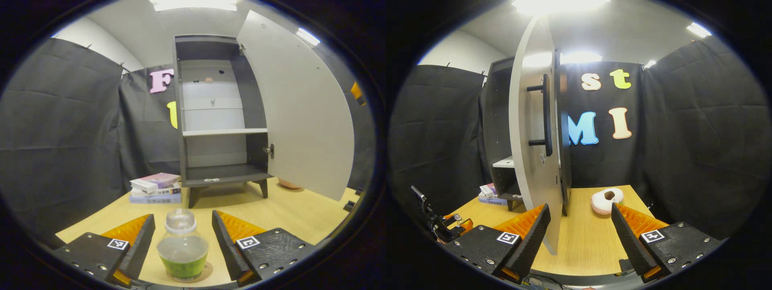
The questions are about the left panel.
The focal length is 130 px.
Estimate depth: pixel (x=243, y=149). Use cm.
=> Approx. 76.1 cm.
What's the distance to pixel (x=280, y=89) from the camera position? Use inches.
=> Approx. 13.2 in.
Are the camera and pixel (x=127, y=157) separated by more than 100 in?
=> No.
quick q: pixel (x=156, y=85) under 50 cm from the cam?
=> No.
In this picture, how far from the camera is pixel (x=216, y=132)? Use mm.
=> Approx. 467 mm.
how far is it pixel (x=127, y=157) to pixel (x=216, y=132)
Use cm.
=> Approx. 93.4 cm.
